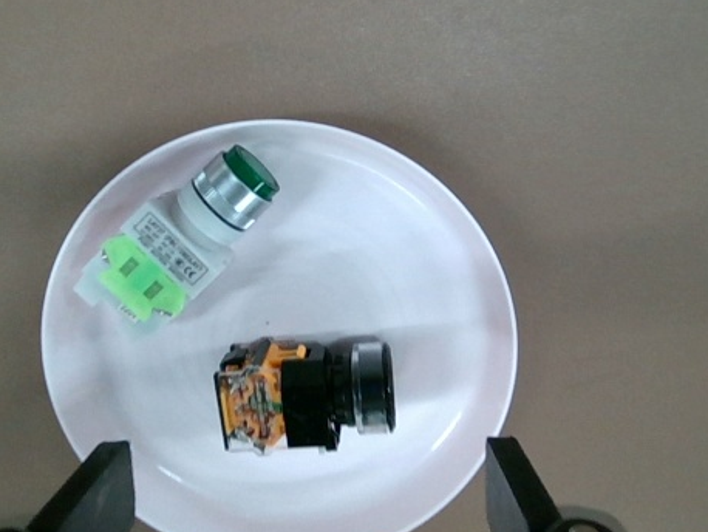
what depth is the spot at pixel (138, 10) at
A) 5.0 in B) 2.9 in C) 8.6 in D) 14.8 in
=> C
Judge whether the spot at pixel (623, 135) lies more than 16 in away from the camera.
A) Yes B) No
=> B
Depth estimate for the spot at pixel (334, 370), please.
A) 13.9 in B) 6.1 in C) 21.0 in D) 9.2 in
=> D
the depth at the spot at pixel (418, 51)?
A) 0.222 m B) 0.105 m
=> A
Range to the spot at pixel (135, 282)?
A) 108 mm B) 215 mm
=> B
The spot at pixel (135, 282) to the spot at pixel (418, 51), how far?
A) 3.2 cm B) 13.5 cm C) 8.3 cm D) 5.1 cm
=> B
